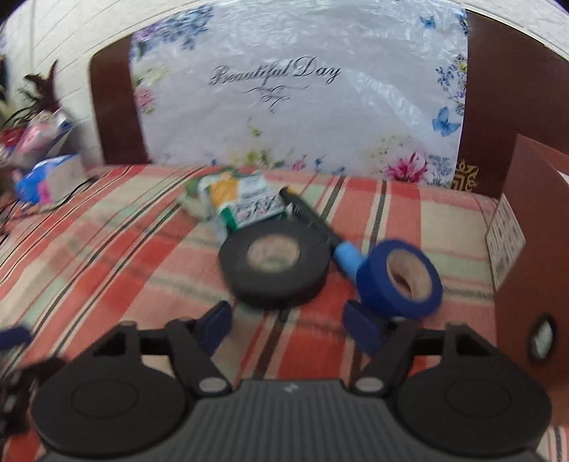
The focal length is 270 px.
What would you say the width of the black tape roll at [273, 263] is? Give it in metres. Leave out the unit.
0.07
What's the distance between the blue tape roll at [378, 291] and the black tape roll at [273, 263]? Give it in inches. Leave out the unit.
3
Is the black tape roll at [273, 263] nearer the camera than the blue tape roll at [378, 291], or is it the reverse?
blue tape roll
